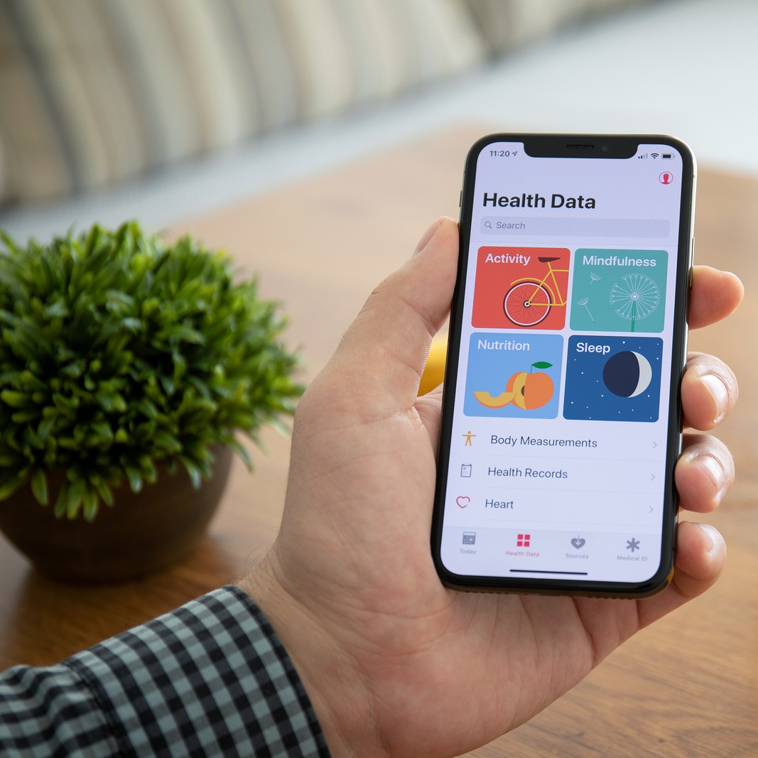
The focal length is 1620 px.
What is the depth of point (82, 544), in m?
0.537
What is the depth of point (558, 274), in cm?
52.1
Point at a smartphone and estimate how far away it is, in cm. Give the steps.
Pixel: (564, 366)
Edge pixels: (547, 591), (585, 134)
Size in the image = sqrt((585 - 547)^2 + (591 - 134)^2) = 459 px
True size: about 14.5 cm
Distance = focal length * true size / size in the image = 1620 * 14.5 / 459 = 51.2 cm
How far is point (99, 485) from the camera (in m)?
0.516
